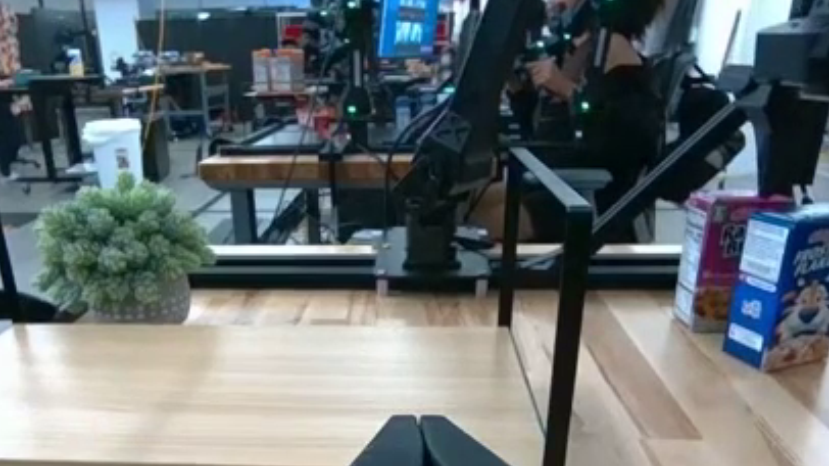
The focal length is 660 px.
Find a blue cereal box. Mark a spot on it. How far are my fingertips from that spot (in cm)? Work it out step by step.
Where the fingertips would meet: pixel (425, 448), depth: about 11.0 cm
Blue cereal box: pixel (797, 256), depth: about 49.9 cm
Forward = object depth - fingertip depth = 49.9 - 11.0 = 38.9 cm
Right of the fingertips: about 32.0 cm
Down from the fingertips: about -7.7 cm
Straight-line distance = sqrt(forward^2 + right^2 + down^2) = sqrt(38.9^2 + 32.0^2 + (-7.7)^2) = 51.0 cm
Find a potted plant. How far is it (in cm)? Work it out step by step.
Pixel: (121, 244)
Opposite edges: (39, 247), (207, 247)
Apparent size = 207 - 39 = 168 px
Physical size: about 14.2 cm
Distance from the camera = focal length * physical size / apparent size = 660 * 14.2 / 168 = 55.8 cm
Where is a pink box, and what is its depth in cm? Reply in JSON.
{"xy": [719, 211], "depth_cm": 56.4}
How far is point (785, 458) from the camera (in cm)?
41.7
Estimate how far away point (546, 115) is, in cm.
174.7
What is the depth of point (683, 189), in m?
0.68
